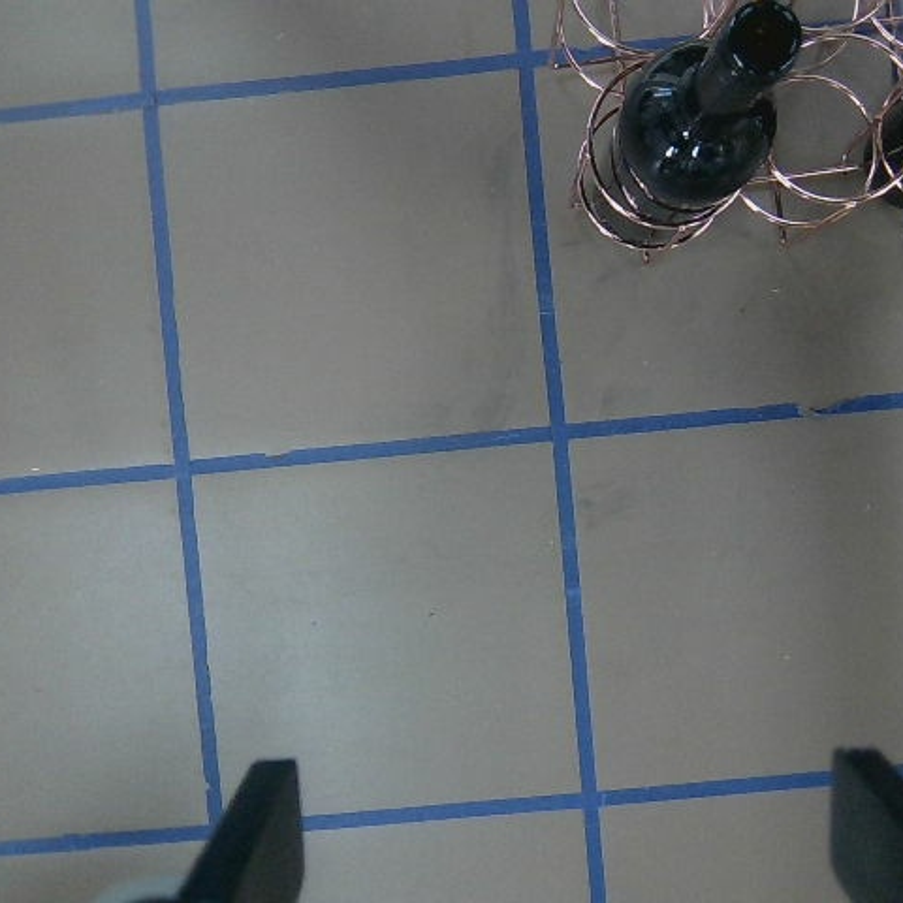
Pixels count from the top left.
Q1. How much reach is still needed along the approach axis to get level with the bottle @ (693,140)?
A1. 0.232 m from the fingertips.

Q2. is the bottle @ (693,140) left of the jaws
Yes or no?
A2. no

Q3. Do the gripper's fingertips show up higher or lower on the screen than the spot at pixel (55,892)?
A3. In the camera image, the gripper's fingertips appear higher than the spot at pixel (55,892).

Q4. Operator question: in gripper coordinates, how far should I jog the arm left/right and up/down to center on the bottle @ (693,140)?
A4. Shift 0.073 m to the right and 0.173 m up.

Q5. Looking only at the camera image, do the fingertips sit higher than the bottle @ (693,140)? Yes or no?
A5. No.

